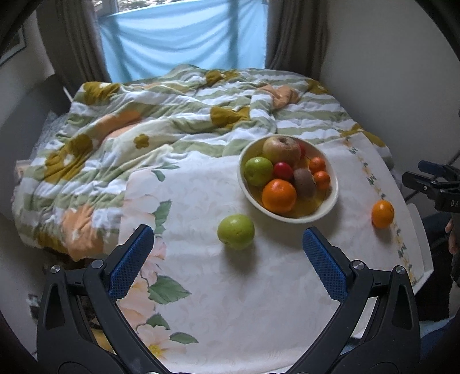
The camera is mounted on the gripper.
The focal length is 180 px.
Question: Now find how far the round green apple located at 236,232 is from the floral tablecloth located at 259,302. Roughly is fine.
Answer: around 12 centimetres

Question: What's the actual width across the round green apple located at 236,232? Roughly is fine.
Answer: around 5 centimetres

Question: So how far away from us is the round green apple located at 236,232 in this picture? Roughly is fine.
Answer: around 23 centimetres

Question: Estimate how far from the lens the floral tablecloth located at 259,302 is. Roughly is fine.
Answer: around 21 centimetres

